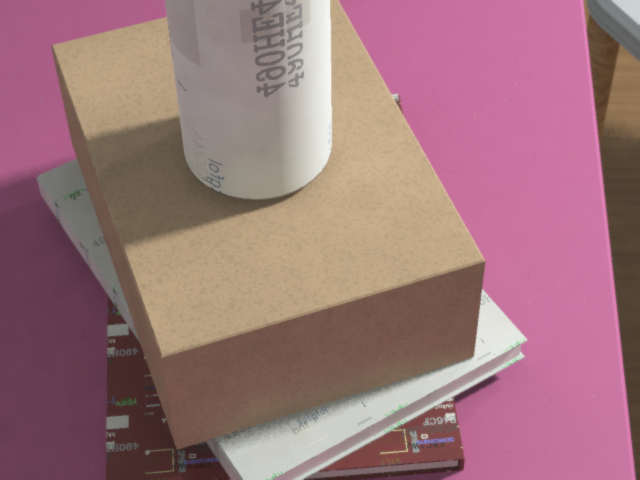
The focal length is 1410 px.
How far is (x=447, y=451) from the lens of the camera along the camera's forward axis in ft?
2.078

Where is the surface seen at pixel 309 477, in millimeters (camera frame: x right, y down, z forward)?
(-5, 107, 636)

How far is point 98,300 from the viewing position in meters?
0.704

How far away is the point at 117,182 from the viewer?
2.050 feet

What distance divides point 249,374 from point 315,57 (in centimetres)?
13.6

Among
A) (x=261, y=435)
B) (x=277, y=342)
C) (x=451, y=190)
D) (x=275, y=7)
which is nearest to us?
(x=275, y=7)

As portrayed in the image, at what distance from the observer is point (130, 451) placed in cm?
63.6

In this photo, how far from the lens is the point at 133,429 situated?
64.3 cm

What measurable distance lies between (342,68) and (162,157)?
0.326ft

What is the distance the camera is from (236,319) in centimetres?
57.5

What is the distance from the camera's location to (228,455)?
61.7 centimetres

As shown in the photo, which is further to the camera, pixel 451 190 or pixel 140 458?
pixel 451 190

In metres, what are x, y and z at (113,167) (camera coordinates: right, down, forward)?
(-0.092, -0.032, 0.631)

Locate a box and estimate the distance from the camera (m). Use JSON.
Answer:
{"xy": [275, 266], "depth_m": 0.593}

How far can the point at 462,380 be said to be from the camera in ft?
2.134

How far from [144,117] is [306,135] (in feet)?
0.313

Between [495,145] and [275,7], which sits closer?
[275,7]

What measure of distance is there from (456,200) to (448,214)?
0.135 m
